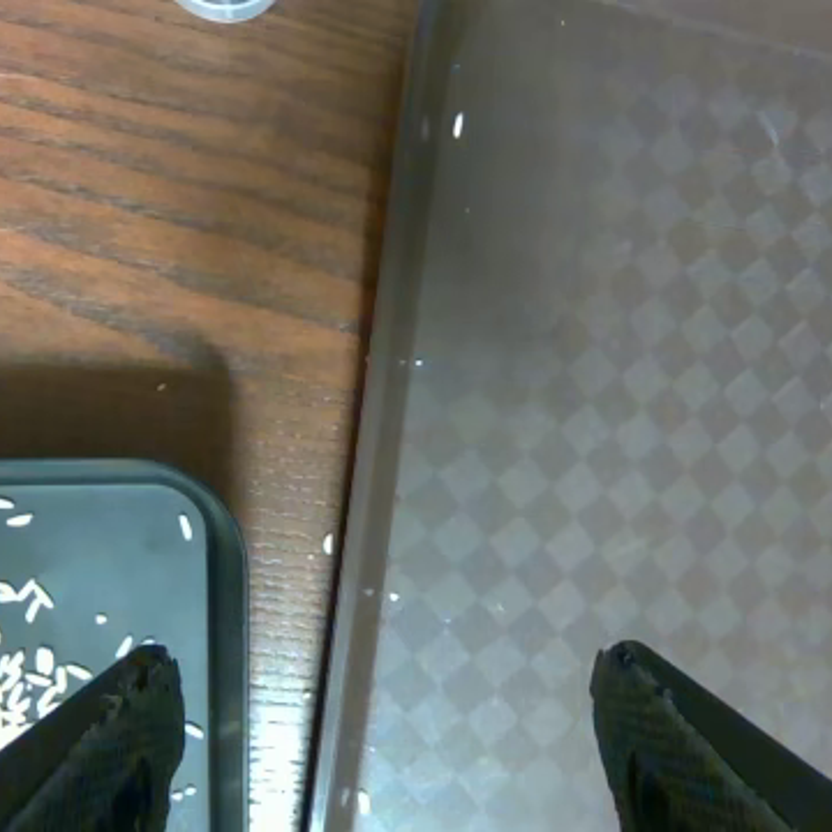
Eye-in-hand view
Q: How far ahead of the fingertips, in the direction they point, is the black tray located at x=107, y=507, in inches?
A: ~3.8 inches
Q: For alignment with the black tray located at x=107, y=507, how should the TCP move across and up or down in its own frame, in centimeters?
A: left: 7.3 centimeters and down: 3.7 centimeters
